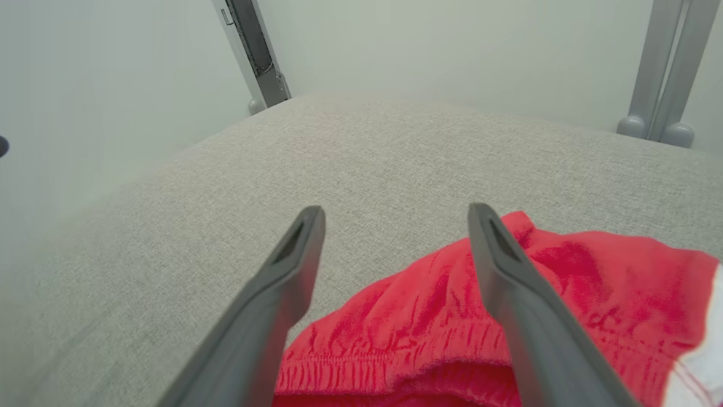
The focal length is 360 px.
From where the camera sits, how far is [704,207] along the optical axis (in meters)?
0.23

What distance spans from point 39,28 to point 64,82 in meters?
0.10

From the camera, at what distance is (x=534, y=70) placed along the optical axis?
0.62 m

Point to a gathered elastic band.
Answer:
(390, 355)

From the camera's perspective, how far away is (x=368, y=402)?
157 mm

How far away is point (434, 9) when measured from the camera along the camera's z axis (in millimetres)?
685

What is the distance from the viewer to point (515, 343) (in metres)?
0.07

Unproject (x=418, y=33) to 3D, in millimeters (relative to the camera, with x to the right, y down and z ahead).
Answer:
(120, -357, 739)

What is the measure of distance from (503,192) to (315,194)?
162mm

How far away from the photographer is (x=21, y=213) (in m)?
0.69

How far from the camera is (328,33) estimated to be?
0.93 m

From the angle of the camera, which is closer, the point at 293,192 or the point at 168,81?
the point at 293,192

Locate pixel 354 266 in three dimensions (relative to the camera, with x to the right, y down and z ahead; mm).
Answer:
(-4, 43, 251)

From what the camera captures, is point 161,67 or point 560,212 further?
point 161,67

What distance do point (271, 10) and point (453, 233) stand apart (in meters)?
1.02

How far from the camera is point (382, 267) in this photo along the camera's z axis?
0.24m

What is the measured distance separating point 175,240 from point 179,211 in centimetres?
4.7
